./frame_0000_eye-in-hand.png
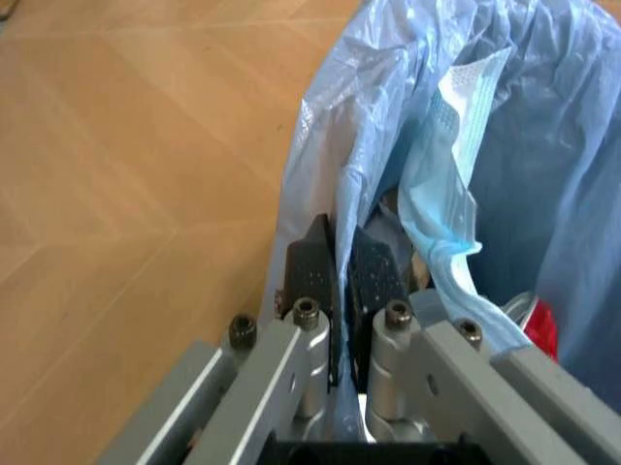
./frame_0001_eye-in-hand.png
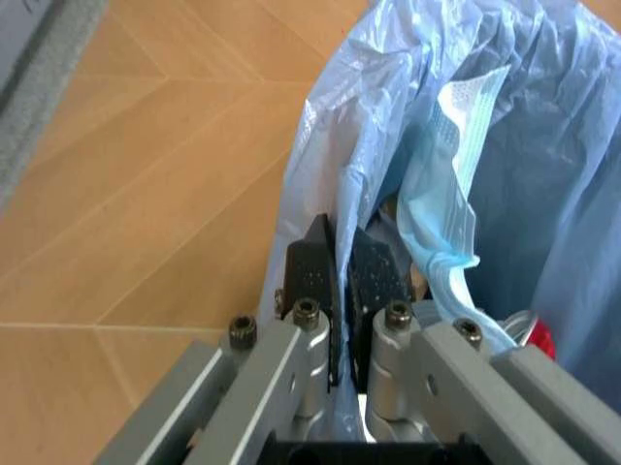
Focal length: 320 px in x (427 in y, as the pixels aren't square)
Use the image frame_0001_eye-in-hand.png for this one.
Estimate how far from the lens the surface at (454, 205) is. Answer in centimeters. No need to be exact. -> Approx. 16 cm.
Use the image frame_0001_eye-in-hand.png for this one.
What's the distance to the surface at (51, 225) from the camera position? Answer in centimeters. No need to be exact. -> Approx. 50 cm.
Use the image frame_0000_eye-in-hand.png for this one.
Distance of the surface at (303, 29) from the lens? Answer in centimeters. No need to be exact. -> Approx. 69 cm.
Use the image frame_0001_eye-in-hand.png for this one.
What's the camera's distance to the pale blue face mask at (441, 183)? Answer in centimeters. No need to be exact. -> Approx. 17 cm.
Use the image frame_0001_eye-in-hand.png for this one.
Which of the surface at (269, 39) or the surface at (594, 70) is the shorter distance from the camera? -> The surface at (594, 70).
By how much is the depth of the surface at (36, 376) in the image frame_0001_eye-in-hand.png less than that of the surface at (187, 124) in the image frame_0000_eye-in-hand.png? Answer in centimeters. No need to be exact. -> 16 cm.
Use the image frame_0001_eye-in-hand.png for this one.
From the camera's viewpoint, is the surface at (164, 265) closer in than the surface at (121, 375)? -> No.
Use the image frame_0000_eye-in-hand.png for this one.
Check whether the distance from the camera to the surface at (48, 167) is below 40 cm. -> No.
